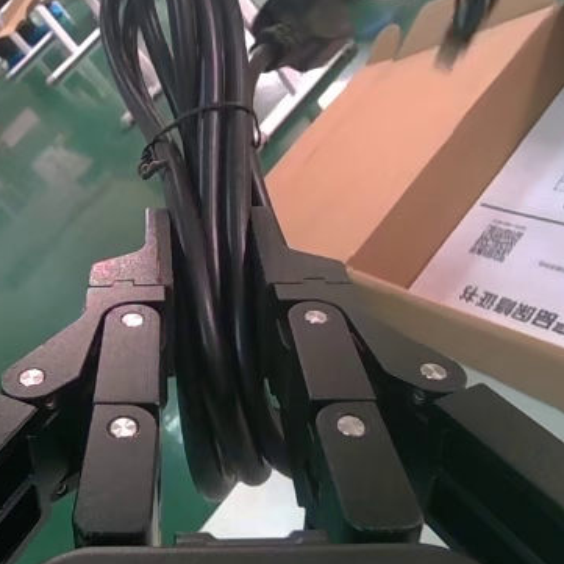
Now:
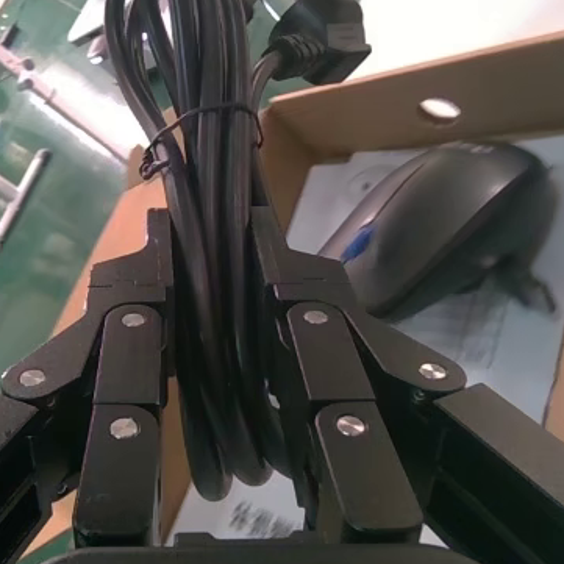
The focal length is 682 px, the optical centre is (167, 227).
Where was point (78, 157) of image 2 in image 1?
hidden
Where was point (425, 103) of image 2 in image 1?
out of view
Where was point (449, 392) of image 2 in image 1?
on the gripper
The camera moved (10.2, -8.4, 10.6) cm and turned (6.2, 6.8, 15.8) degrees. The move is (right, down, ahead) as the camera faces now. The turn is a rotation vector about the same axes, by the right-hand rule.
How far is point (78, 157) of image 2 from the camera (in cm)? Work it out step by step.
In image 1: hidden, so can't triangulate
Depth by eye ≈ 262.0 cm
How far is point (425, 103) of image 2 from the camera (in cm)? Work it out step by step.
In image 1: out of view, so can't triangulate
Depth by eye ≈ 29.9 cm
